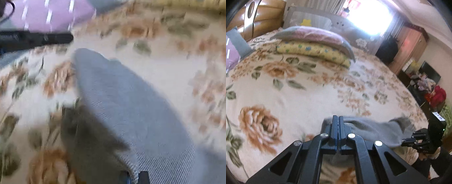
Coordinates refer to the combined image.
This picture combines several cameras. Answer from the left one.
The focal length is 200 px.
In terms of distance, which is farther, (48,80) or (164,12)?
(164,12)

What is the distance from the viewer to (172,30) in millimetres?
518

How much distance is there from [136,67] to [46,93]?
20.1 centimetres

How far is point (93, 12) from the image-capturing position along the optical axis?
2.769 feet

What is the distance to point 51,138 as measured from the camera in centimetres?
31.2

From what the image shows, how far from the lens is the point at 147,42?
1.659ft

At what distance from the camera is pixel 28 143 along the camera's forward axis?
32.2 cm

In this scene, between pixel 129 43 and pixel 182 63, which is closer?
pixel 182 63

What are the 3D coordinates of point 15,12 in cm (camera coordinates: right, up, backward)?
(-42.1, 35.5, -76.0)

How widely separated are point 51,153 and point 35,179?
0.046m

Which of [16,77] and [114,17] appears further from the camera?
[114,17]

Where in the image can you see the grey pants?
(150, 137)

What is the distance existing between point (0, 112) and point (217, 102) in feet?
1.541

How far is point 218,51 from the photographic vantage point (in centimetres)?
39.1

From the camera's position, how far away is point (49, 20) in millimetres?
767

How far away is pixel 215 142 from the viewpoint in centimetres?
22.3

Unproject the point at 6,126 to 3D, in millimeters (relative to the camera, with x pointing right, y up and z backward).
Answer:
(-226, -65, -386)

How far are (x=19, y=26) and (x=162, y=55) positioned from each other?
601mm
